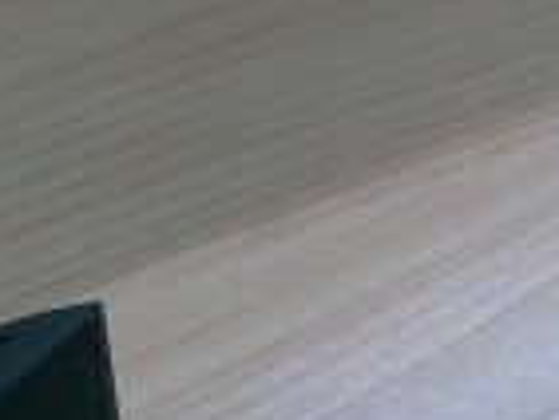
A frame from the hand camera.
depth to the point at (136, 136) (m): 0.245
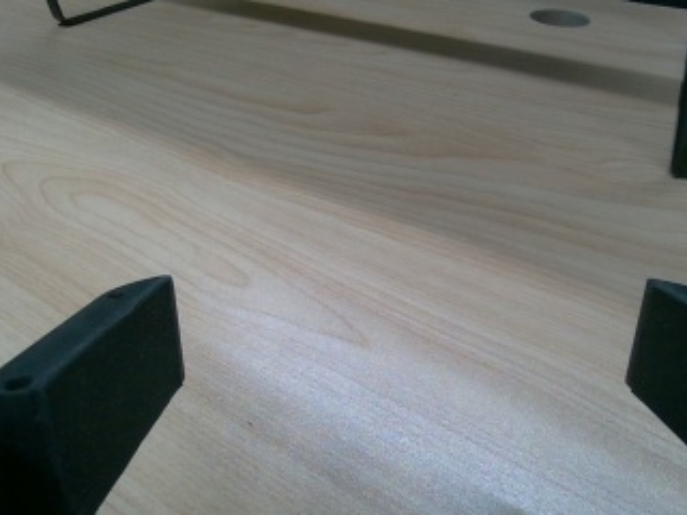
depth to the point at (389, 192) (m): 0.275
